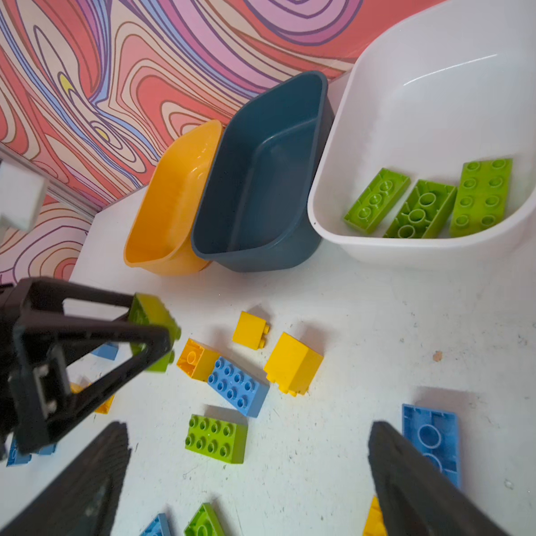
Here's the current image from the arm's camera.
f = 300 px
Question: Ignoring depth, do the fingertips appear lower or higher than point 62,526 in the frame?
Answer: higher

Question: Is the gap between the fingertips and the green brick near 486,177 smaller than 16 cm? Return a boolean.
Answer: false

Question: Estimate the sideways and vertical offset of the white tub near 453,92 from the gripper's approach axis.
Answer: right 22.0 cm, up 9.9 cm

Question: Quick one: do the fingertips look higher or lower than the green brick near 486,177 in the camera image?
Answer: lower

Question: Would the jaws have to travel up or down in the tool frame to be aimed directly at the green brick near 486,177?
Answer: up

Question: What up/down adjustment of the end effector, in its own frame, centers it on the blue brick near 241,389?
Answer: down 15.0 cm

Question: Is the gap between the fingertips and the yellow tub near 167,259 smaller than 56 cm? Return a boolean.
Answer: true

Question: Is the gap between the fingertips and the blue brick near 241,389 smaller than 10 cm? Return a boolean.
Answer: false

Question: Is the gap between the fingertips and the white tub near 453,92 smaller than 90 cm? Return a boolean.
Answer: true

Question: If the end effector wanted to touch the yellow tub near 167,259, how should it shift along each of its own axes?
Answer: left 9.7 cm, down 8.4 cm, forward 30.0 cm

